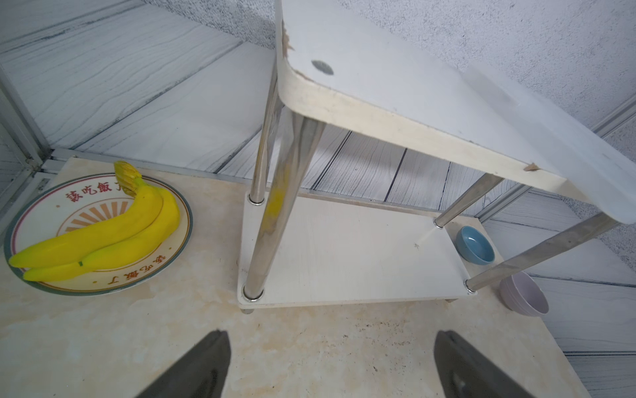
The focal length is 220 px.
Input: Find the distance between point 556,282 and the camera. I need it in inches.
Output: 25.2 in
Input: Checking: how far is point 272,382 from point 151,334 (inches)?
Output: 6.8 in
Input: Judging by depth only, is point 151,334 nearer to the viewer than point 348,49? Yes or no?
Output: no
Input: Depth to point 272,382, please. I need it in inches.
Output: 12.3 in
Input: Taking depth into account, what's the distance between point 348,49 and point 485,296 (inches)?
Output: 26.6 in
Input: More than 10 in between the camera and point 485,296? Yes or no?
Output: yes
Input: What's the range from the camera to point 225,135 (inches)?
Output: 16.9 in
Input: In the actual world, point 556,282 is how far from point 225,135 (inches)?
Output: 37.1 in
